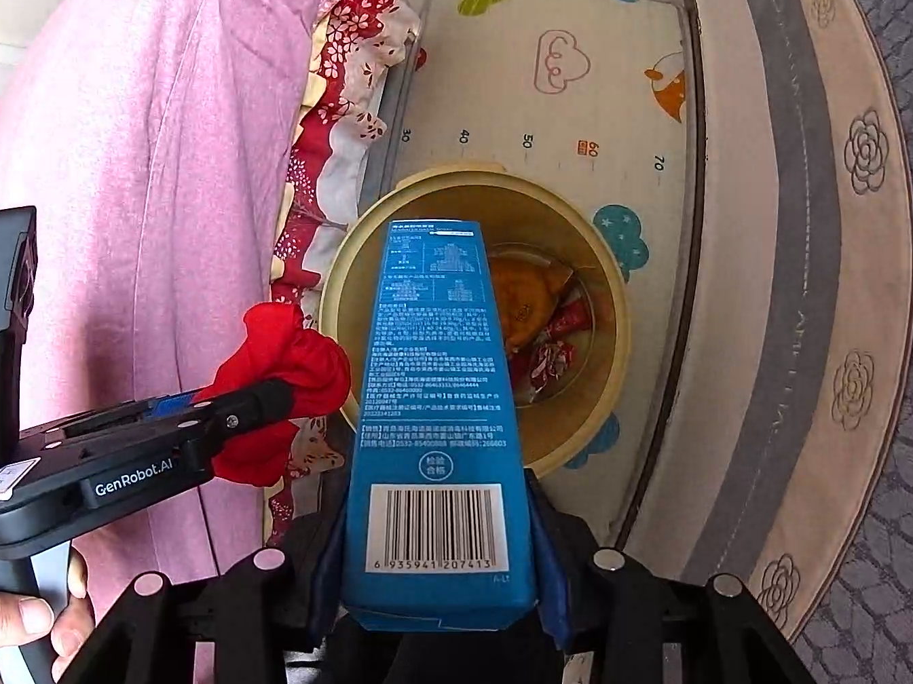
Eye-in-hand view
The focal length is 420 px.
- Teleop here, how wide is the blue nasal spray box at 438,520 so I can set the jaws? (Unit: mm) Number only.
= 44
- Say which is nearer to the lens: the pink cover at 144,121 or the blue nasal spray box at 438,520.
= blue nasal spray box
